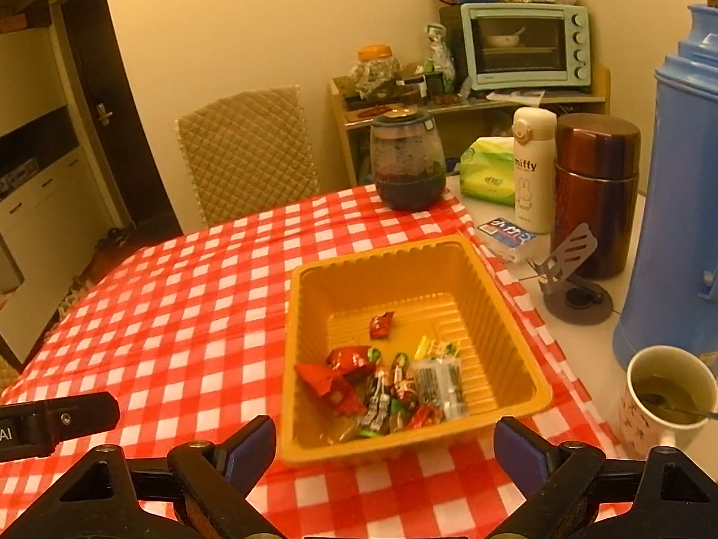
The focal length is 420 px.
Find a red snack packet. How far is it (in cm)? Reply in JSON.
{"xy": [328, 383], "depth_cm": 35.4}
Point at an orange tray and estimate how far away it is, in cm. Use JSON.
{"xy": [440, 291], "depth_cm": 51.8}
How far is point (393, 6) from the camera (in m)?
1.191
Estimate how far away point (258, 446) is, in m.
0.111
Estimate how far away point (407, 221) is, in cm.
67.8
